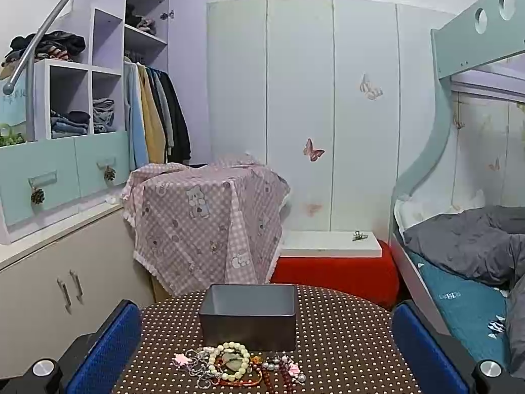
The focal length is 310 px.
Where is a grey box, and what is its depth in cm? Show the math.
Location: (256, 316)
Edge pixels: (199, 317), (296, 317)
Span in the image = 296 − 199 = 97 px
True span ≈ 14.0 cm
Distance from the camera = focal length × true span / span in the image = 310 × 14.0 / 97 = 44.7 cm
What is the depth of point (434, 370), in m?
0.074
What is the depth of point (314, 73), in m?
1.665
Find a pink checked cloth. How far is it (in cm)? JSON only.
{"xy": [208, 225], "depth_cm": 120.8}
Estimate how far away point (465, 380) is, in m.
0.060
